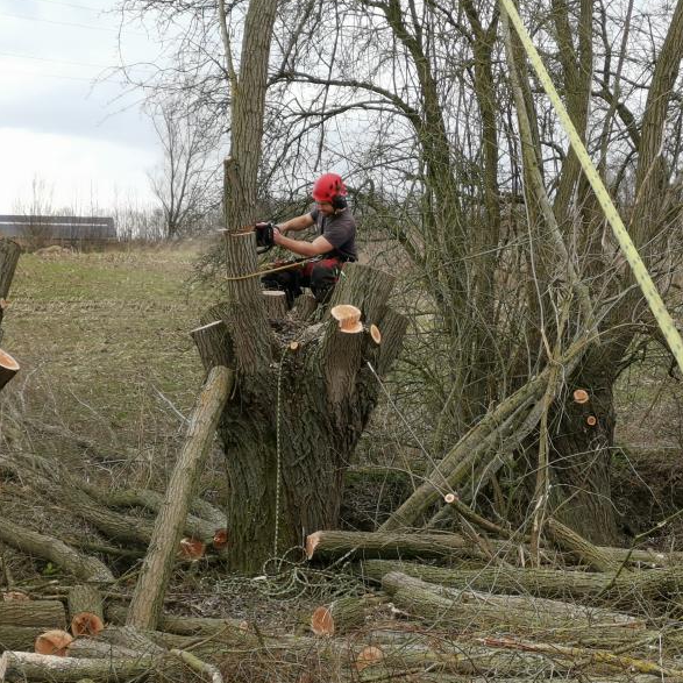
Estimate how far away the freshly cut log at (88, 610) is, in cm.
558.8
